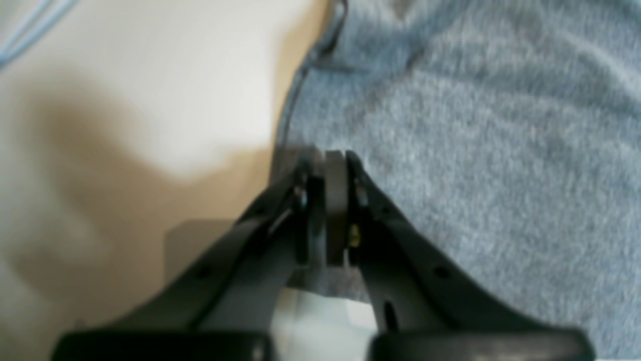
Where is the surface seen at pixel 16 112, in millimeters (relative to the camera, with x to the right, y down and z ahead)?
(-175, -40, 149)

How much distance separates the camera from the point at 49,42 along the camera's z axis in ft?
0.497

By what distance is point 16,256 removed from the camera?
5.77 inches

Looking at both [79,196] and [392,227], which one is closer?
[392,227]

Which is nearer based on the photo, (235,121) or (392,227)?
(392,227)

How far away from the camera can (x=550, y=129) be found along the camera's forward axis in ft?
0.576

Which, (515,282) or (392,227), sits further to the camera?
(515,282)

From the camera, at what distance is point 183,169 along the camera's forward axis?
0.153 m

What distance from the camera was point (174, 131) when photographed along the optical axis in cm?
15.3

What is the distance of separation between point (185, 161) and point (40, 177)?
8.0cm

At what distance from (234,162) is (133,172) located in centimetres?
5.5

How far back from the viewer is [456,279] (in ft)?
0.198

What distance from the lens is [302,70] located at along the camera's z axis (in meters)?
0.162

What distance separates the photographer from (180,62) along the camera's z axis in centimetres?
15.5

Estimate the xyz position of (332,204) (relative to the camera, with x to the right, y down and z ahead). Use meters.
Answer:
(0.002, 0.008, 0.098)

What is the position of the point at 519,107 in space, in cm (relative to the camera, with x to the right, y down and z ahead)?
(12.6, -4.9, 17.6)

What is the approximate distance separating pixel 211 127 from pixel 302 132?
0.052 meters

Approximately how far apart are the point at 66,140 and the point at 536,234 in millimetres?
289

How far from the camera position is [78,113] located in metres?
0.151

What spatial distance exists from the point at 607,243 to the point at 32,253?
1.137ft

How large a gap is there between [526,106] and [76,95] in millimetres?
273
